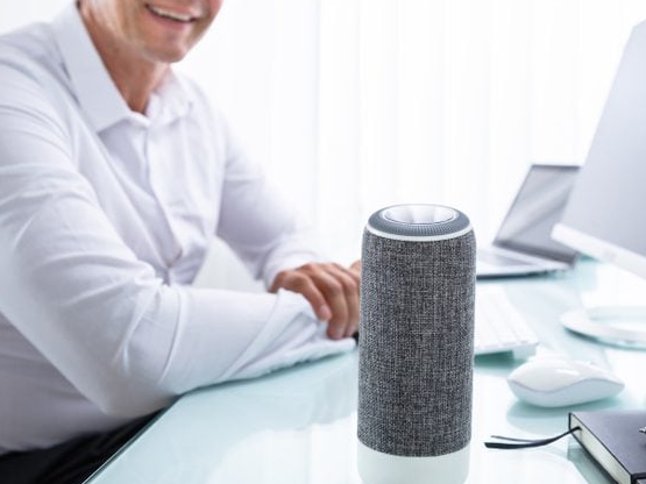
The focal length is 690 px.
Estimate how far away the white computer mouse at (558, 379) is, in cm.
65.5
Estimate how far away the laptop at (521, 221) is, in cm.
157.6
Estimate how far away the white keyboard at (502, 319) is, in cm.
86.0
